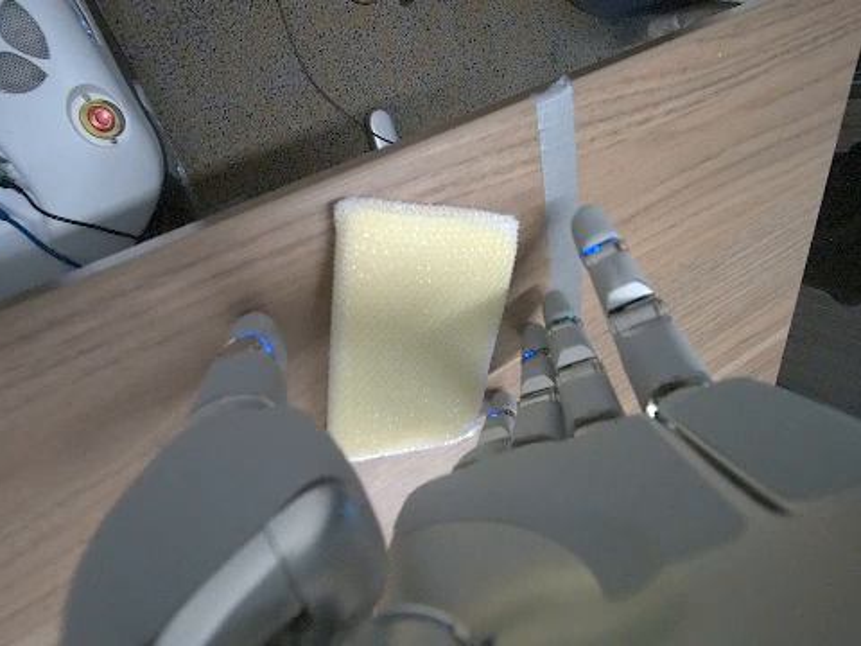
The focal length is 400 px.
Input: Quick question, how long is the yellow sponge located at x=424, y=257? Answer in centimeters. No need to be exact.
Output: Approximately 10 centimeters.
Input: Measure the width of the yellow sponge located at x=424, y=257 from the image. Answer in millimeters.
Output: roughly 71 millimeters
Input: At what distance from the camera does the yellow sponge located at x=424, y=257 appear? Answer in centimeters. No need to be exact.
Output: 15 centimeters or so.
